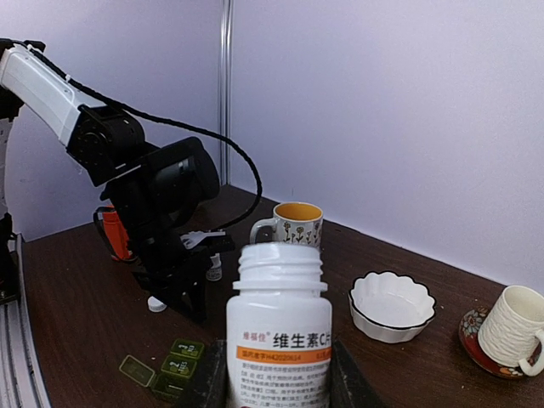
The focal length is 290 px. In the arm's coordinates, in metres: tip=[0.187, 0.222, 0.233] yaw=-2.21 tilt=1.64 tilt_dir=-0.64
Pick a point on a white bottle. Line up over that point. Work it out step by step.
White bottle: pixel (280, 316)
Spot straight below the gripper: (280, 356)
Gap right in the picture ≈ 0.000 m
Gap up in the picture ≈ -0.008 m, after correcting for the viewing angle (in raw pixels, the point is above the landing spot)
Picture right, in the arm's axes = (cos(yaw), sin(yaw)) = (cos(-2.21), sin(-2.21)) = (-0.597, -0.803)
Picture up, in the arm's axes = (-sin(yaw), cos(yaw)) = (0.803, -0.597)
Move = gap right × picture right + gap up × picture up = 0.000 × (-0.597, -0.803) + (-0.008) × (0.803, -0.597) = (-0.006, 0.005) m
Goal = tip + move = (0.187, 0.222) + (-0.006, 0.005) = (0.181, 0.227) m
Length of the move = √((-0.006)² + 0.005²) = 0.008 m
Already lined up (within 0.02 m)? 0.008 < 0.02, so yes
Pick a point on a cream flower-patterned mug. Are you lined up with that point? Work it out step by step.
Cream flower-patterned mug: pixel (295, 223)
Spot straight below the gripper: (280, 356)
Gap right in the picture ≈ 0.030 m
Gap up in the picture ≈ 0.356 m
Picture right, in the arm's axes = (cos(yaw), sin(yaw)) = (cos(-2.21), sin(-2.21)) = (-0.597, -0.803)
Picture up, in the arm's axes = (-sin(yaw), cos(yaw)) = (0.803, -0.597)
Move = gap right × picture right + gap up × picture up = 0.030 × (-0.597, -0.803) + 0.356 × (0.803, -0.597) = (0.268, -0.237) m
Goal = tip + move = (0.187, 0.222) + (0.268, -0.237) = (0.455, -0.015) m
Length of the move = √(0.268² + (-0.237)²) = 0.358 m
Lined up (within 0.02 m)? 0.358 ≥ 0.02, so no
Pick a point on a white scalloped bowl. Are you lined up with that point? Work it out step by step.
White scalloped bowl: pixel (392, 306)
Spot straight below the gripper: (280, 356)
Gap right in the picture ≈ 0.191 m
Gap up in the picture ≈ 0.276 m
Picture right, in the arm's axes = (cos(yaw), sin(yaw)) = (cos(-2.21), sin(-2.21)) = (-0.597, -0.803)
Picture up, in the arm's axes = (-sin(yaw), cos(yaw)) = (0.803, -0.597)
Move = gap right × picture right + gap up × picture up = 0.191 × (-0.597, -0.803) + 0.276 × (0.803, -0.597) = (0.108, -0.318) m
Goal = tip + move = (0.187, 0.222) + (0.108, -0.318) = (0.295, -0.096) m
Length of the move = √(0.108² + (-0.318)²) = 0.336 m
Lined up (within 0.02 m)? 0.336 ≥ 0.02, so no
